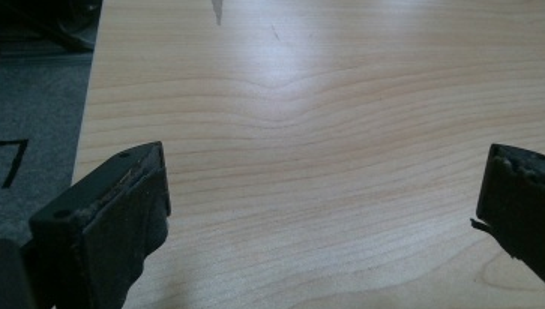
Checking: how far is point (x=287, y=273) from my camera right now? Maybe 4.5 inches.
Depth to point (x=322, y=302), please. It's roughly 4.3 inches from the lens.
Tell me the distance from the viewpoint to point (x=338, y=135). 6.2 inches, roughly.
How far does point (x=144, y=293) lie from the point of view of this shot? 4.2 inches or so.
